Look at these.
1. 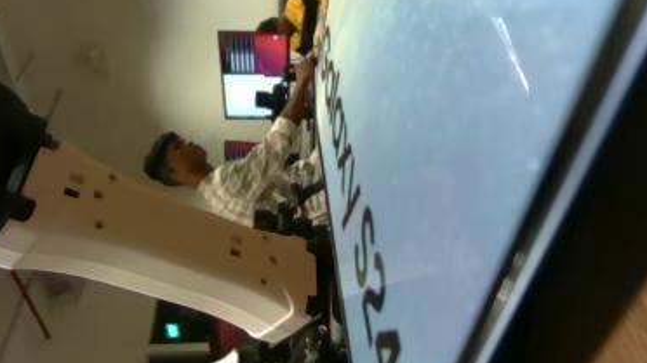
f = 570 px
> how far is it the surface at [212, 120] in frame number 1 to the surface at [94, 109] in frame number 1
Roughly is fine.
0.8 metres
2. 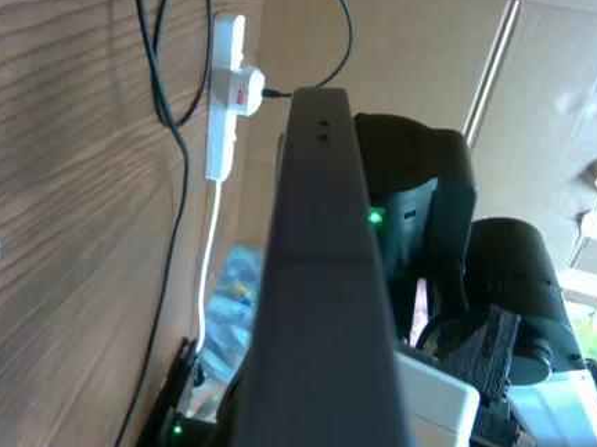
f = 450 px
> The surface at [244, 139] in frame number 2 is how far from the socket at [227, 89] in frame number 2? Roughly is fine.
0.4 metres
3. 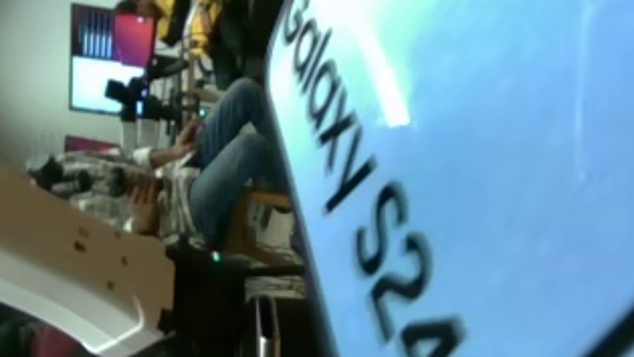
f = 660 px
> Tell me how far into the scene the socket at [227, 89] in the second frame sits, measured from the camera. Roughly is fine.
0.5 metres
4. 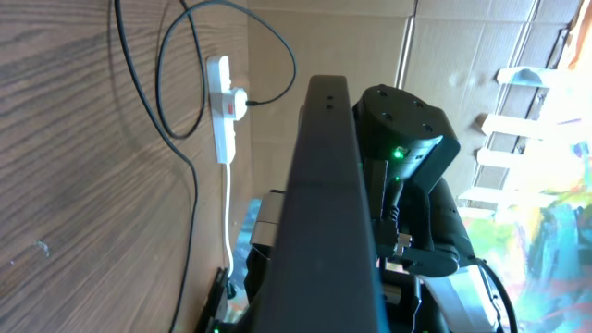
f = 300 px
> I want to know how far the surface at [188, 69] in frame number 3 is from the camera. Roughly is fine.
2.4 metres
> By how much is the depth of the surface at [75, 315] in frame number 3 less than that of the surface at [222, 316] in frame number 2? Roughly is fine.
0.8 metres
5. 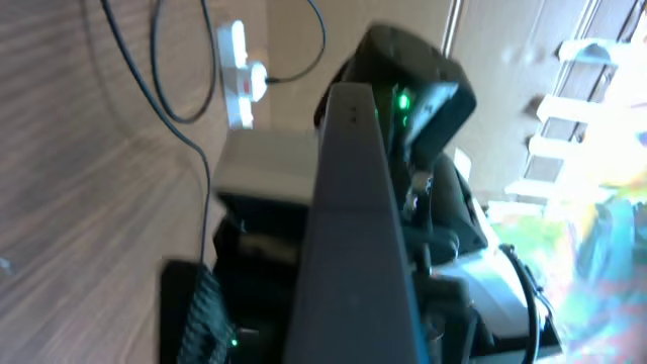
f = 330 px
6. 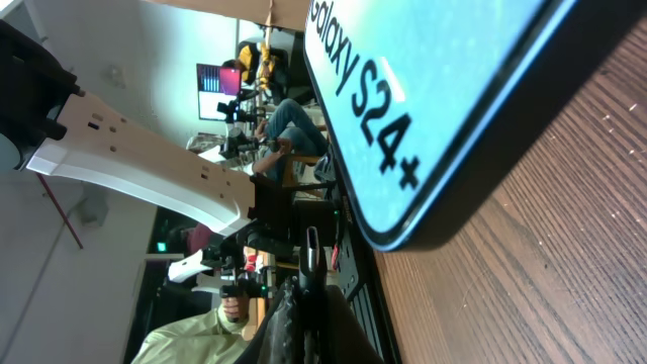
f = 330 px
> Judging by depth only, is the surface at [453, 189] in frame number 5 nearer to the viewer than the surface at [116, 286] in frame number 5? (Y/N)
Y
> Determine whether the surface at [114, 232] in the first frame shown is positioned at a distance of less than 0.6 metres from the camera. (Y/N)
Y
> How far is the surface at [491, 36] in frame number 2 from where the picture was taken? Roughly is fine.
0.8 metres
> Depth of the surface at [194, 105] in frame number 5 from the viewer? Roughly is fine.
0.4 metres
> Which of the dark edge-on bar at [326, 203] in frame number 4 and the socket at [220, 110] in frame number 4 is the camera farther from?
The socket
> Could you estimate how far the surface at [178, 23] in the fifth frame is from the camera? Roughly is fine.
0.3 metres
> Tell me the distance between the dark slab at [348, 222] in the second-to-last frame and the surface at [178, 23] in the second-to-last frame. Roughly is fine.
0.4 metres
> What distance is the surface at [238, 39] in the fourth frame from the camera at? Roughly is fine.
0.7 metres
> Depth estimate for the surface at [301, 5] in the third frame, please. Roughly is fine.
0.1 metres
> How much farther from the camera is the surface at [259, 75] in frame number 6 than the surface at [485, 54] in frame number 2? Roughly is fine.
2.2 metres
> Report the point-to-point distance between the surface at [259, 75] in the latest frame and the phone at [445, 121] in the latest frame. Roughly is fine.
3.2 metres
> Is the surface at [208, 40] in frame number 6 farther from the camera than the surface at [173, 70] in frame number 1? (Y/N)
N
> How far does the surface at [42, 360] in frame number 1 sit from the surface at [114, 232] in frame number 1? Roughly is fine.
3.8 metres
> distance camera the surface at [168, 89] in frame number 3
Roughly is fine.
2.4 metres
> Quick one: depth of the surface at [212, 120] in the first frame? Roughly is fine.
3.9 metres
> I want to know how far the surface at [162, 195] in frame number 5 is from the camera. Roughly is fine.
0.3 metres
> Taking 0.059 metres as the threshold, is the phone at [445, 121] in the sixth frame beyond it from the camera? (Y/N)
N
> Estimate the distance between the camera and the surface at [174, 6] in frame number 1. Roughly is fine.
3.6 metres
